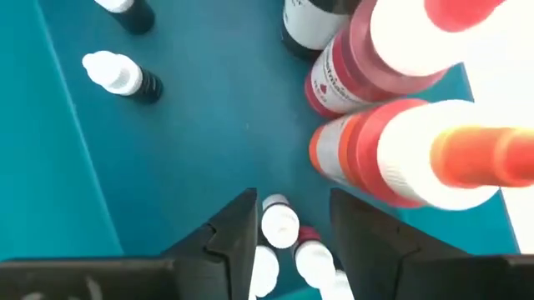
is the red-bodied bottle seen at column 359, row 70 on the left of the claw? No
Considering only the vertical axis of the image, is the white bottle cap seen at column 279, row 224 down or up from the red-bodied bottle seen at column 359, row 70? Down
